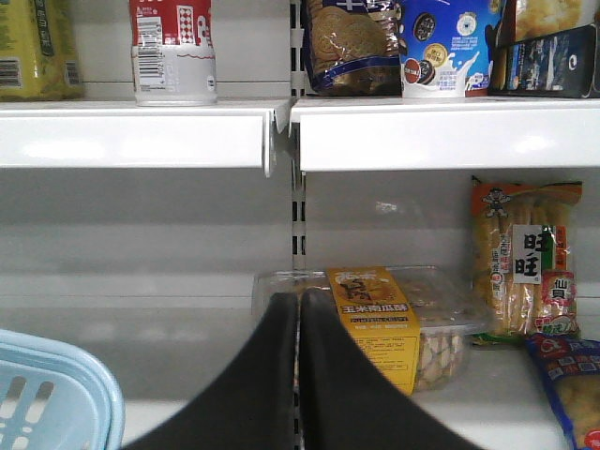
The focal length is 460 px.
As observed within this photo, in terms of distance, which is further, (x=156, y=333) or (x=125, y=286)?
(x=125, y=286)

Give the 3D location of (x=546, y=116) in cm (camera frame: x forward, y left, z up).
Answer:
(21.9, -11.6, 4.4)

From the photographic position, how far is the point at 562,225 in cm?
54.7

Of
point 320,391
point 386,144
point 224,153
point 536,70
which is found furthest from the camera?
point 536,70

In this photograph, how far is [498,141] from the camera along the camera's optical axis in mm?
220

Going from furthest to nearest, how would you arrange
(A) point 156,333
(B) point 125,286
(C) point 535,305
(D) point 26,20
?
1. (B) point 125,286
2. (A) point 156,333
3. (C) point 535,305
4. (D) point 26,20

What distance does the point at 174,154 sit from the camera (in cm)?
24.9

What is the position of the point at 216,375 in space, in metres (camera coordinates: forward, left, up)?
(0.511, 0.092, -0.184)

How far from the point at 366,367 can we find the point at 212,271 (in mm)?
580

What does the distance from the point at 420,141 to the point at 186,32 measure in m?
0.15

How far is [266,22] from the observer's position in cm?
56.1

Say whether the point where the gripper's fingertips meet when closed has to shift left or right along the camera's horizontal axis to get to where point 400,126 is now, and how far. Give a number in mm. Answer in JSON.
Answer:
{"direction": "right", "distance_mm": 48}

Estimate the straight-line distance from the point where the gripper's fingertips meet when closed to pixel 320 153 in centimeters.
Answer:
11.8

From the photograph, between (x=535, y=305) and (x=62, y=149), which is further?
(x=535, y=305)

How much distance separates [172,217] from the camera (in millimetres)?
625

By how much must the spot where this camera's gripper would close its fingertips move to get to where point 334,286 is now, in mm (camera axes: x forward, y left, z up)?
(384, -38, -54)

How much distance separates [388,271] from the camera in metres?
0.55

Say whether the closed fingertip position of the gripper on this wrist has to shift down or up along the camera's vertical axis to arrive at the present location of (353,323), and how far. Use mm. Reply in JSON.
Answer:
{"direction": "down", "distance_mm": 76}

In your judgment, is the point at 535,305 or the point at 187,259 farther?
the point at 187,259

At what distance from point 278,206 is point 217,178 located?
0.09 m

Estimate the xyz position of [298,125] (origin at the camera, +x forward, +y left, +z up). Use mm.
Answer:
(231, 1, 42)

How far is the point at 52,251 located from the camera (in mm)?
645

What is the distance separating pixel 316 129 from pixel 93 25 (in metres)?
0.46

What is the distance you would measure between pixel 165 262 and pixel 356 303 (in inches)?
11.91

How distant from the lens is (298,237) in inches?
24.63

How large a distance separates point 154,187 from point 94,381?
36.1 cm

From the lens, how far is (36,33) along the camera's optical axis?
462 millimetres
